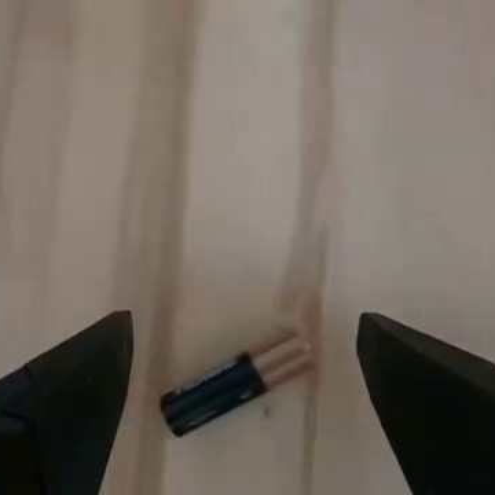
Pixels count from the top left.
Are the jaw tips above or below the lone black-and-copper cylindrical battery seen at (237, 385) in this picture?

above

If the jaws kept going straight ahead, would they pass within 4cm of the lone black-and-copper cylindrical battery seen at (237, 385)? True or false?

true

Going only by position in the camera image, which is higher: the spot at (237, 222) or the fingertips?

the spot at (237, 222)

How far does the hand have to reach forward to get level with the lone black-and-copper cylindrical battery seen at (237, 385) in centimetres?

roughly 1.3cm

